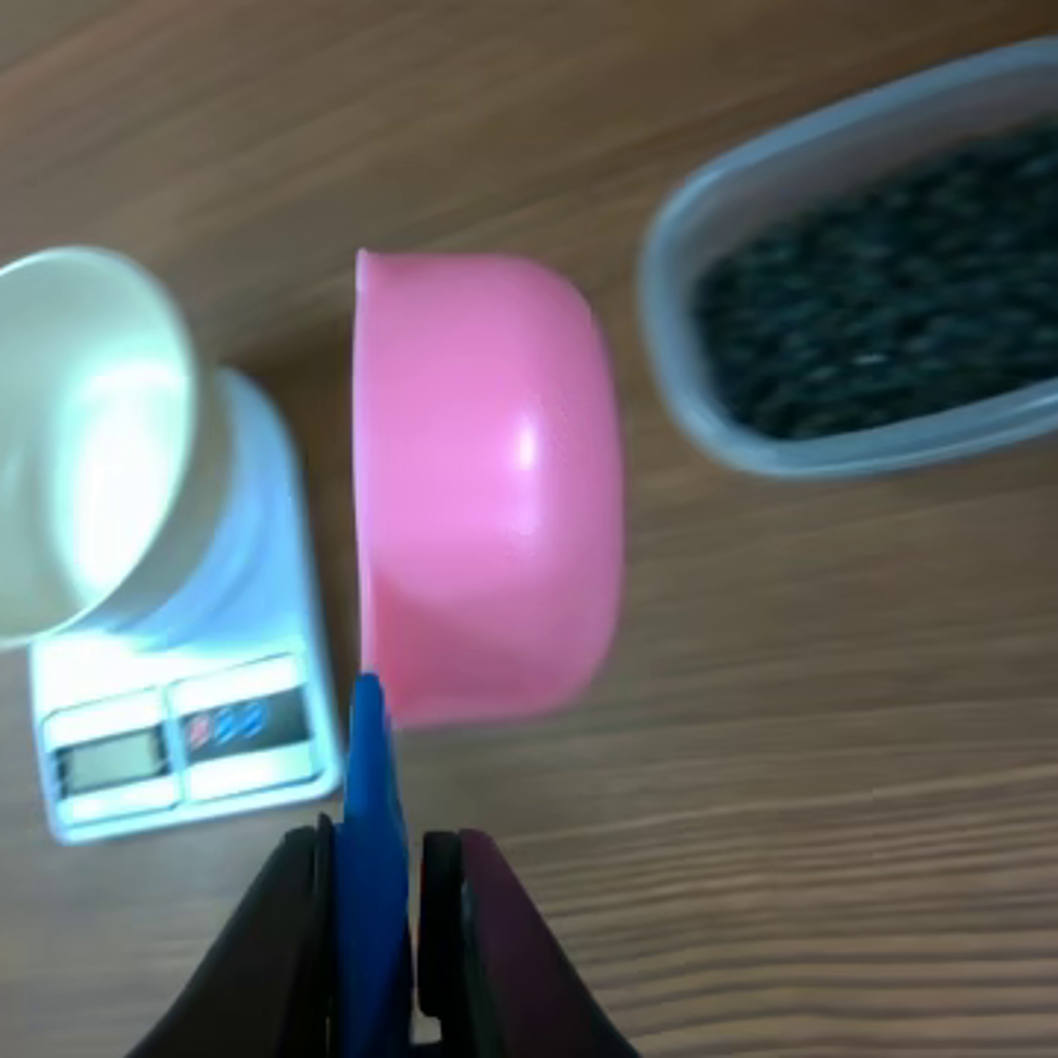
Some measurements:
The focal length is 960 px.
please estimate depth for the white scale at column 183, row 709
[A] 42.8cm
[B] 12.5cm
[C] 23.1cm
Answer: [A]
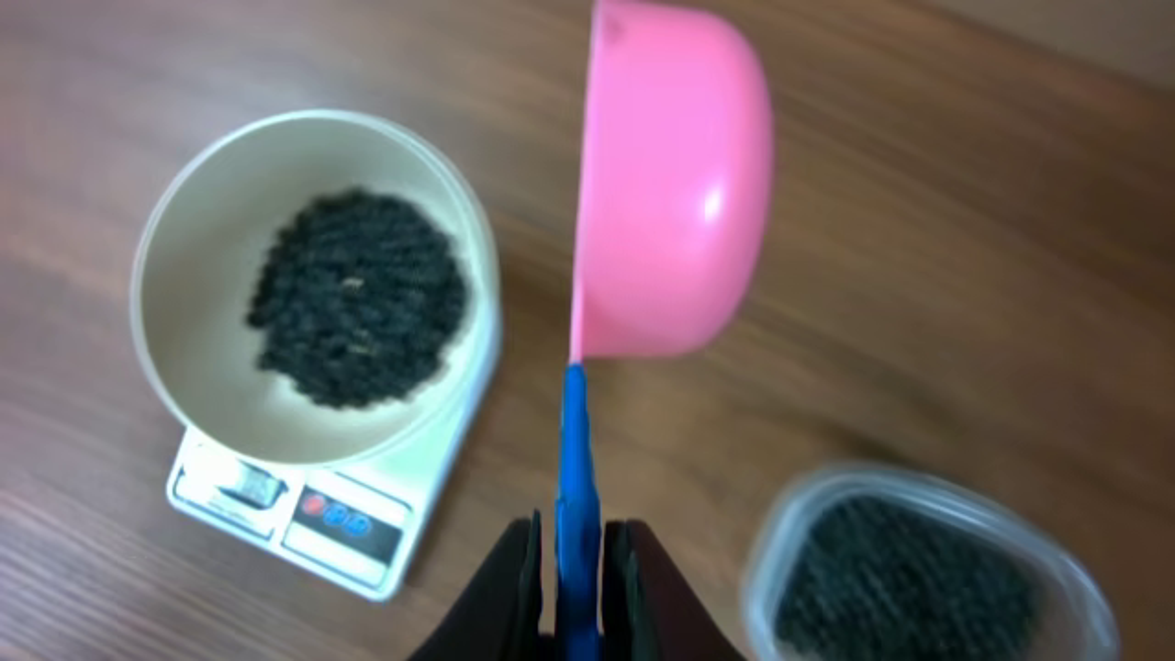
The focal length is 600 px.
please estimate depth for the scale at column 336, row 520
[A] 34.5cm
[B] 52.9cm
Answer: [A]
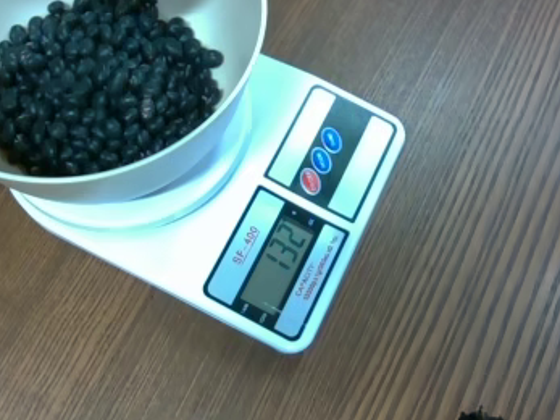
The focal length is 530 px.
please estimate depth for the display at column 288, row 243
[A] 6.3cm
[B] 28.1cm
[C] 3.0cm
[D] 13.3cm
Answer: [B]
